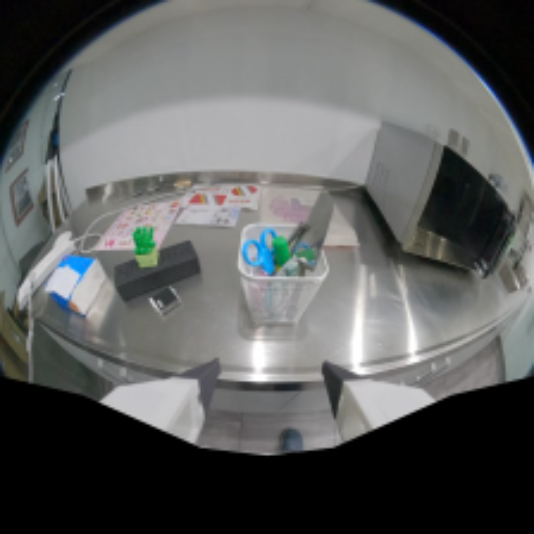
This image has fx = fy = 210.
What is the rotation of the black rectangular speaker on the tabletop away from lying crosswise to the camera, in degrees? 32°
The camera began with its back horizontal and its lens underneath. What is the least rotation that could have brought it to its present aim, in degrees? 45°
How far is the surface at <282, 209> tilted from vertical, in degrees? 90°
